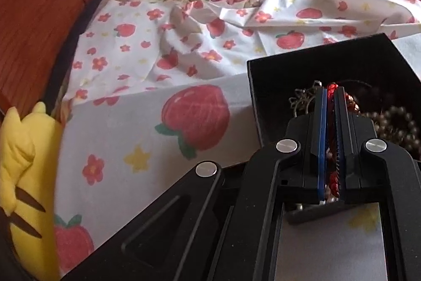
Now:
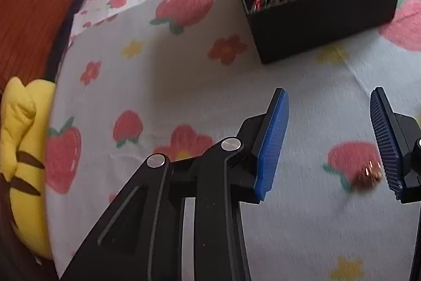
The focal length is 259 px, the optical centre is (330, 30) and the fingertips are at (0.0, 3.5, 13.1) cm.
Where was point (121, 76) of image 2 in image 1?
[128, 190]
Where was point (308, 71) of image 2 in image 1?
[339, 237]
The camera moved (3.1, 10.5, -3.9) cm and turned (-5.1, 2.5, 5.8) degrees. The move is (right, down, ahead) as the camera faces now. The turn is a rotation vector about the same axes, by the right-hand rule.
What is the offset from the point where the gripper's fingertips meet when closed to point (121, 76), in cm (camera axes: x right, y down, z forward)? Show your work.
In image 1: (128, 190)
Lens distortion: too large to triangulate
Depth by eye ~ 18.7 cm
Right of the camera ~ -20.2 cm
Down from the camera ~ 4.5 cm
From the fingertips = (right, down, depth) - fingertips = (-20.2, 4.5, 18.7) - (0.0, 3.5, 13.1) = (-20.2, 1.0, 5.6) cm
Would closing now pinch that exact spot? no
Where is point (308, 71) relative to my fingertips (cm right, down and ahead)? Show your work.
In image 1: (339, 237)
Lens distortion: too large to triangulate
Depth by eye ~ 19.9 cm
Right of the camera = (x - centre x) * depth / focal length = (308 - 330) * 19.9 / 259 = -1.7 cm
Down from the camera = (y - centre y) * depth / focal length = (71 - 30) * 19.9 / 259 = 3.2 cm
From the fingertips = (right, down, depth) - fingertips = (-1.7, 3.2, 19.9) - (0.0, 3.5, 13.1) = (-1.7, -0.3, 6.8) cm
Would closing now pinch that exact spot? no
